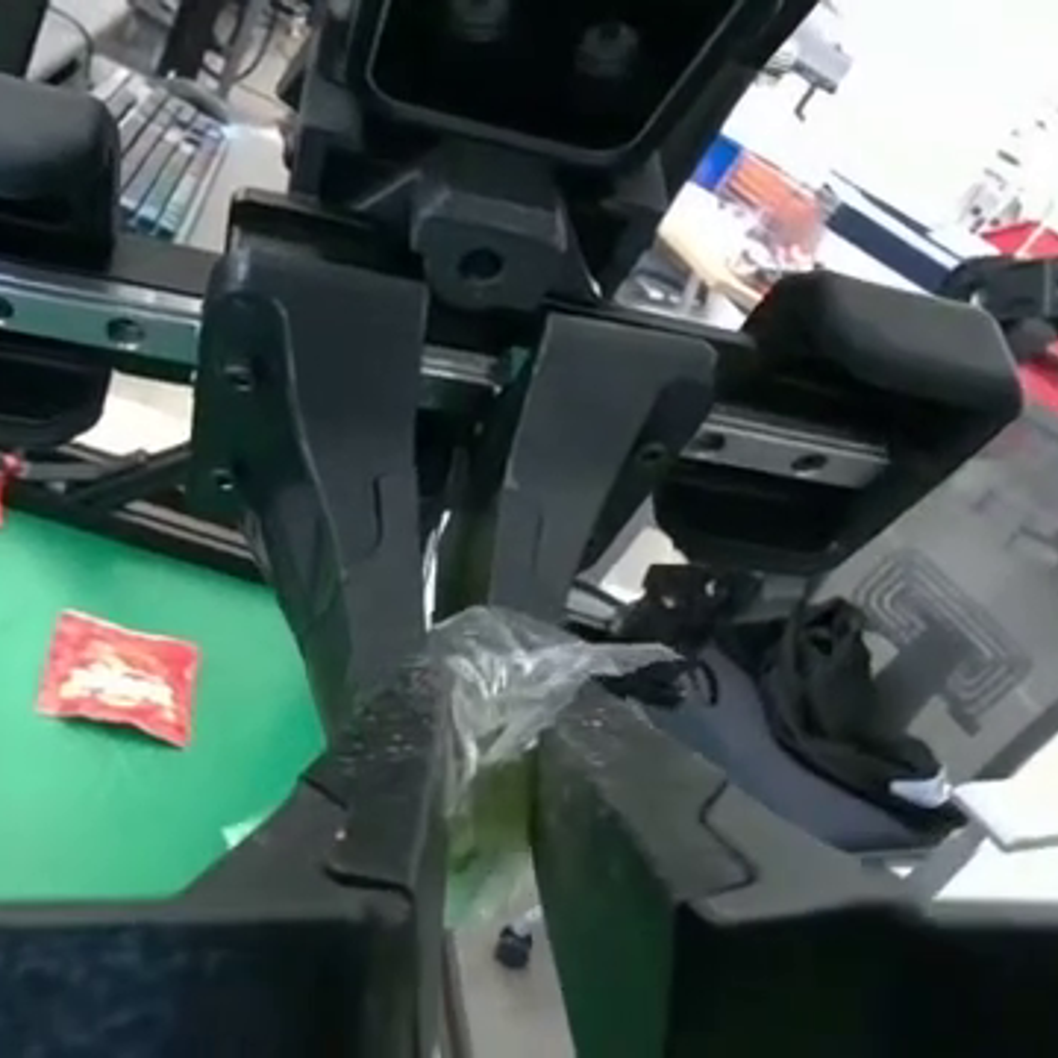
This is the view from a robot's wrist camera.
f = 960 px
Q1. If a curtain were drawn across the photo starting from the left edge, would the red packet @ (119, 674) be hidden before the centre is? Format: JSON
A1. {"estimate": "yes"}

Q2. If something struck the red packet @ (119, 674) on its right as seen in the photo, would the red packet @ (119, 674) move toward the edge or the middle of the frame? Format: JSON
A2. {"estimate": "the edge"}

